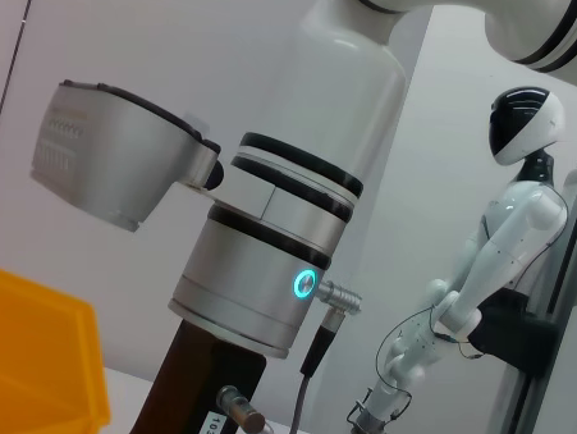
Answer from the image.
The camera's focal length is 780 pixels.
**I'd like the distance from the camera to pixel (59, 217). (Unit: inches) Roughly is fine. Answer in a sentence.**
In this image, the depth of pixel (59, 217) is roughly 33 inches.

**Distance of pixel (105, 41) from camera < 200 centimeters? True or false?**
true

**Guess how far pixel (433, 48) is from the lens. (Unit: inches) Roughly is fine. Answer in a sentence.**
The distance from the camera to pixel (433, 48) is 95 inches.

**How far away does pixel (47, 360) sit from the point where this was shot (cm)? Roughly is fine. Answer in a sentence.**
The range from the camera to pixel (47, 360) is 48 centimeters.

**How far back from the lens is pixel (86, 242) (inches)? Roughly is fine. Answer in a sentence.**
Pixel (86, 242) appears at a camera distance of 32 inches.

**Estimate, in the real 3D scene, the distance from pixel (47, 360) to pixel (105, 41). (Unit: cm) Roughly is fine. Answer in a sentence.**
Pixel (105, 41) lies at a distance from pixel (47, 360) of about 43 centimeters.

